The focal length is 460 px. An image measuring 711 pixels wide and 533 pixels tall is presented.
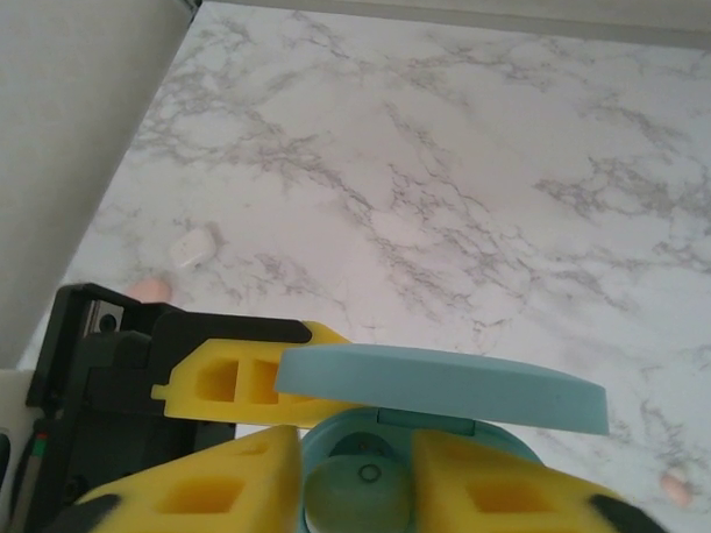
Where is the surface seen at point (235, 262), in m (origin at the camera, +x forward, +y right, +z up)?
(0.540, -0.142, 0.005)

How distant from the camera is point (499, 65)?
1.623ft

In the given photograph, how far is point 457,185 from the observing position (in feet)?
1.55

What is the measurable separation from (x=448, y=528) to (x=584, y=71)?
515mm

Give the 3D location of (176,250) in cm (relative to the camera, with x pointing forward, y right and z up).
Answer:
(57.2, -22.6, 2.0)

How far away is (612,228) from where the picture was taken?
0.41m

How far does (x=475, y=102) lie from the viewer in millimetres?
493

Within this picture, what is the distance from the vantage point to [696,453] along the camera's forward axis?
0.35m

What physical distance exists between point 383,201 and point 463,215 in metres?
0.09

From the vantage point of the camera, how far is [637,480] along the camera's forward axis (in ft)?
1.17

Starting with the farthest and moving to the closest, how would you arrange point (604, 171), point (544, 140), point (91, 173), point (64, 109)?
1. point (91, 173)
2. point (64, 109)
3. point (544, 140)
4. point (604, 171)

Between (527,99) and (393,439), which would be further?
(527,99)

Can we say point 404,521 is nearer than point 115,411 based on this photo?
Yes

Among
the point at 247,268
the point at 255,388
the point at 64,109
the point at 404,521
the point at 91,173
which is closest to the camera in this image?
the point at 404,521

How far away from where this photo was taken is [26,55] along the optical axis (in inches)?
22.28

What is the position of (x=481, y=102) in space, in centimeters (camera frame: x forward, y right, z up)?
(49.0, 13.6, 17.6)

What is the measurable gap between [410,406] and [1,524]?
0.384 ft

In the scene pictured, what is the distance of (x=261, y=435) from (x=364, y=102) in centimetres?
51.1

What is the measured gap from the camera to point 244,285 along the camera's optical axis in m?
0.53

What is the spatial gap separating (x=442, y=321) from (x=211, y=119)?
0.42 meters

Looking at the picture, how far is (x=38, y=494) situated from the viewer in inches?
4.55

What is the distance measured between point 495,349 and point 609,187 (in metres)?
0.18

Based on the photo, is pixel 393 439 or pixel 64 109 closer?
pixel 393 439
